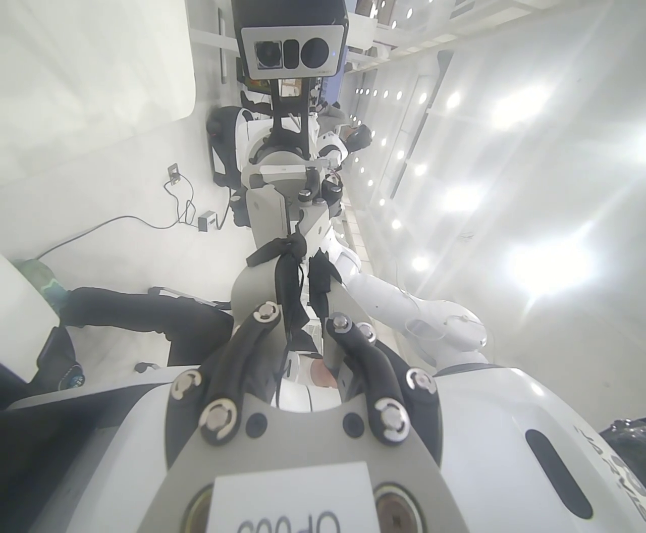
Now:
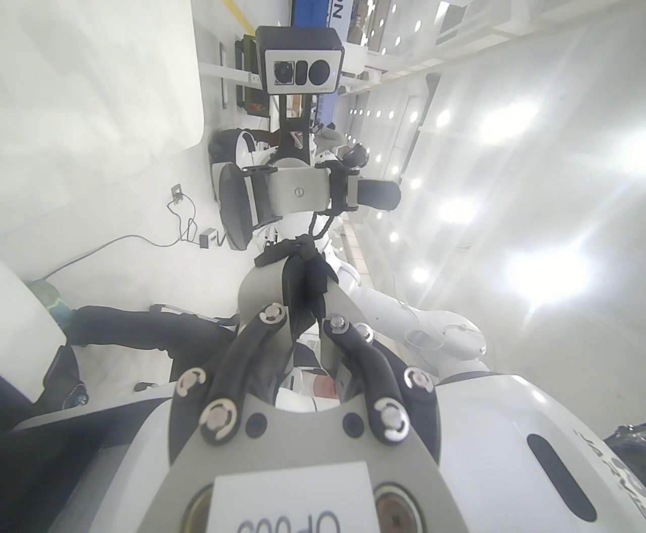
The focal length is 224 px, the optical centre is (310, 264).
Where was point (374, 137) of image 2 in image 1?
[380, 119]
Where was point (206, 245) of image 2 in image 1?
[204, 228]
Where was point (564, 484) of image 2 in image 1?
[562, 481]
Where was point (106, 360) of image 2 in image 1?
[105, 340]
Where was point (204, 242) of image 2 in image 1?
[202, 225]
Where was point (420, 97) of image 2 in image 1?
[430, 77]
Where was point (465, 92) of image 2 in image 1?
[478, 72]
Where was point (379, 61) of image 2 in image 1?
[389, 35]
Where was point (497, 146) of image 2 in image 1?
[508, 132]
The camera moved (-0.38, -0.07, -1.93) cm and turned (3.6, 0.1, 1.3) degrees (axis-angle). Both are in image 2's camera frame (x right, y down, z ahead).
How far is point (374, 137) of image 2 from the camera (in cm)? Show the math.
In image 1: (380, 119)
Lens distortion: small
With the camera's turn undone = (380, 119) rotated by (-3.6, -0.1, -1.3) degrees = (374, 137)
Parallax in x = 374 - 374 = 0 px, too small to triangulate
Depth by eye ≈ 653.1 cm
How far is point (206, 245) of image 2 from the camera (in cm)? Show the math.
In image 1: (204, 228)
Lens distortion: small
With the camera's turn undone = (204, 228) rotated by (-3.6, -0.1, -1.3) degrees = (204, 245)
Parallax in x = 204 - 206 = -2 px, too small to triangulate
Depth by eye ≈ 212.7 cm
